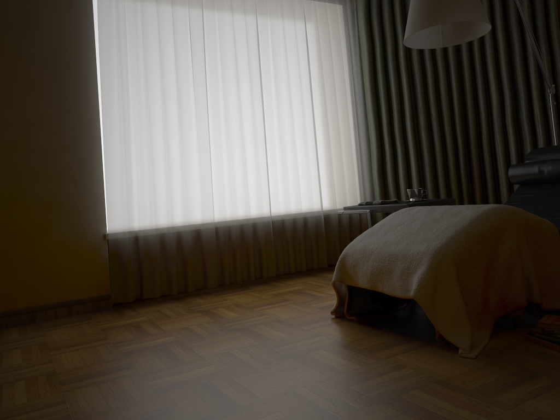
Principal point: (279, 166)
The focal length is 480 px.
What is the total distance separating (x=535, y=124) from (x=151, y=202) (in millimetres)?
2922

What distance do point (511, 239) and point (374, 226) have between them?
0.63m

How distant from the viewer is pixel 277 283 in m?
3.49

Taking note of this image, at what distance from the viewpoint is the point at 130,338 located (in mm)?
2335

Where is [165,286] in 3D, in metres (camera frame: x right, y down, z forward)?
(-0.75, 0.79, 3.18)

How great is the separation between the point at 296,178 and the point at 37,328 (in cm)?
197

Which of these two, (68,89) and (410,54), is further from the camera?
(410,54)

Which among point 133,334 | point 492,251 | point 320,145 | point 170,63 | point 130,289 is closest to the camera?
point 492,251

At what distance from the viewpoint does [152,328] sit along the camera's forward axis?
2.50 m

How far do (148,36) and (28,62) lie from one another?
76 centimetres

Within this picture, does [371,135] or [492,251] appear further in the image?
[371,135]

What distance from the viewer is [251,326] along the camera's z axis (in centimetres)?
237

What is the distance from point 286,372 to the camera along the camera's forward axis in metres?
1.73

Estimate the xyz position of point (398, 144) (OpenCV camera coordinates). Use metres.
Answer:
(0.97, -0.18, 3.95)

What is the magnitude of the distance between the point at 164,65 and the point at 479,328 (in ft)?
8.17

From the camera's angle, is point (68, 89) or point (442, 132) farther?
point (442, 132)

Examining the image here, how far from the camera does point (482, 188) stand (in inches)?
152

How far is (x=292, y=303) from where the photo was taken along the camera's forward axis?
280cm

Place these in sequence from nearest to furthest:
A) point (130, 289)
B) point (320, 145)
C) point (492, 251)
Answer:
point (492, 251)
point (130, 289)
point (320, 145)

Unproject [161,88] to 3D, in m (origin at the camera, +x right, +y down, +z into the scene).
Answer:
(-0.80, -0.53, 3.25)

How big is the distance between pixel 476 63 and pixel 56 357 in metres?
3.52

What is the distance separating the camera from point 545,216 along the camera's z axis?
2.63m

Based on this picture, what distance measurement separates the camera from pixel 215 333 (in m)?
2.30
